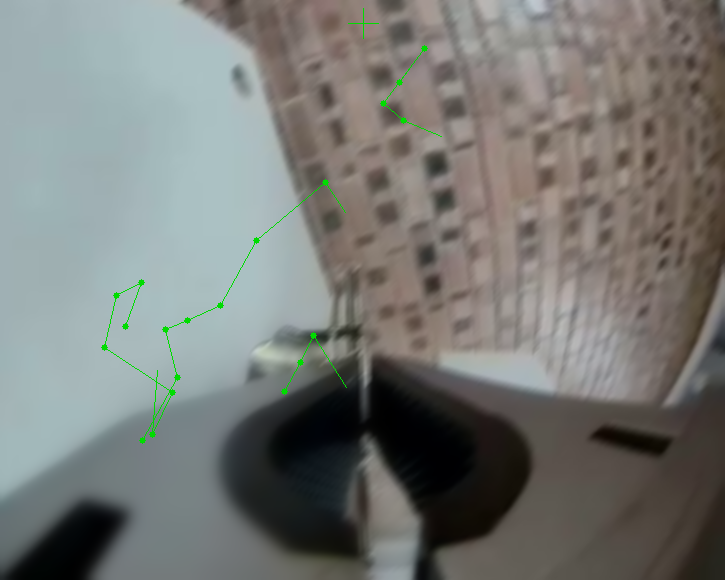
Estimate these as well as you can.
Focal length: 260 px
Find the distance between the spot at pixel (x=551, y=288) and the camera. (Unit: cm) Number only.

58.8

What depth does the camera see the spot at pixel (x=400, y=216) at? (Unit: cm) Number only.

50.3

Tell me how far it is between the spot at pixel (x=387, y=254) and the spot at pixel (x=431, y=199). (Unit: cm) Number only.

14.9

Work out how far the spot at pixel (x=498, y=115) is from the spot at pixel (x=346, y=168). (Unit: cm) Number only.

31.8

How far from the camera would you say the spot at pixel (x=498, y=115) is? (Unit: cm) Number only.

38.4

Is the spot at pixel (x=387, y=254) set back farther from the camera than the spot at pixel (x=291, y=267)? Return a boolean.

True

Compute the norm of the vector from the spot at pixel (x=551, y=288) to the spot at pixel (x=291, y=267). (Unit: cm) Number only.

62.5

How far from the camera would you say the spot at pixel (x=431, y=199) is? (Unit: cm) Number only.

48.1

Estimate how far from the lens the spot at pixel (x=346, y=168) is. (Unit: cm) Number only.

45.3

